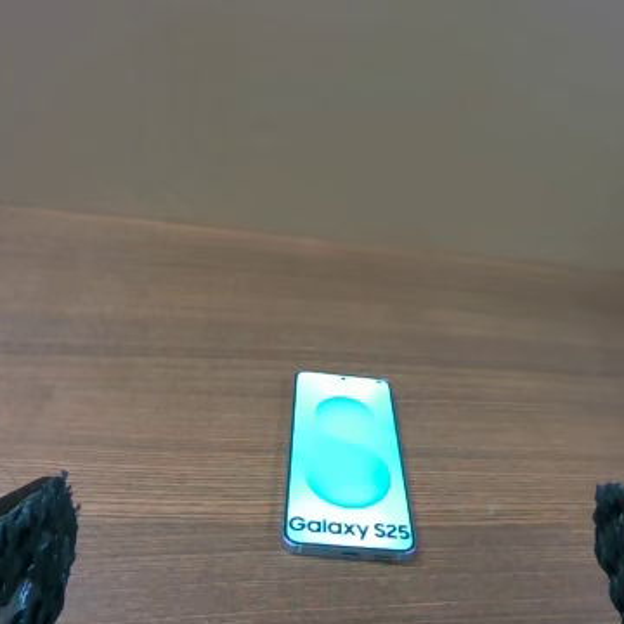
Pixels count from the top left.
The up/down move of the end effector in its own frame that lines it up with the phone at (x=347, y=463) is 15.8 cm down.
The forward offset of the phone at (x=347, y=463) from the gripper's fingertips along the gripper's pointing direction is 19.3 cm.
